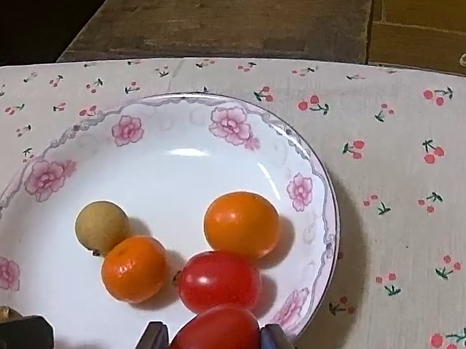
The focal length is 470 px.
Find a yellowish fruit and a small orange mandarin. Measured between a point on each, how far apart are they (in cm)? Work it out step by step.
Yellowish fruit: pixel (100, 225), depth: about 23.0 cm
Small orange mandarin: pixel (242, 222), depth: about 20.7 cm
Gap across the image: about 7.0 cm
Depth gap = 23.0 - 20.7 = 2.3 cm
Distance = sqrt(gap across the image^2 + depth gap^2) = sqrt(7.0^2 + 2.3^2) = 7.4 cm
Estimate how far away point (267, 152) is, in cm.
24.3
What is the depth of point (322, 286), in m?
0.18
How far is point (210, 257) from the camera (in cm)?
20.2
